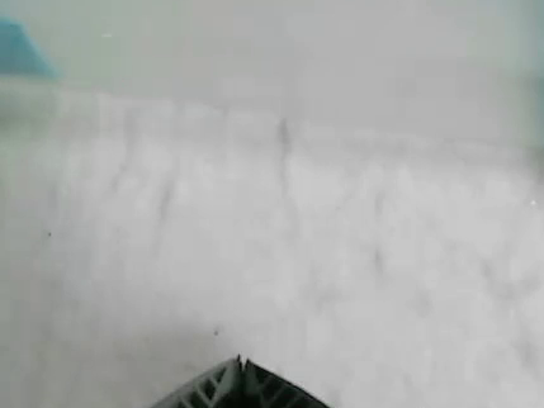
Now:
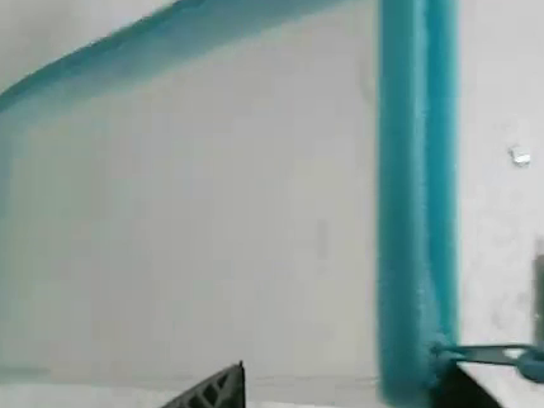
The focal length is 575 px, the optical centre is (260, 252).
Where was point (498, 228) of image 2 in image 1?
out of view
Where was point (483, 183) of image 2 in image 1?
out of view
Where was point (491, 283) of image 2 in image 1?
out of view
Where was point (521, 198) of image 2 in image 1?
out of view
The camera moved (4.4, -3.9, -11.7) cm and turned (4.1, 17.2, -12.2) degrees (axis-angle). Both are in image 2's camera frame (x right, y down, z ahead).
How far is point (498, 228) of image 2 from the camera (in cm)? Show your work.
In image 1: out of view, so can't triangulate
Depth ≈ 30.9 cm
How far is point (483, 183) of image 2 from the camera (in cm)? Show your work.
In image 1: out of view, so can't triangulate
Depth ≈ 30.9 cm
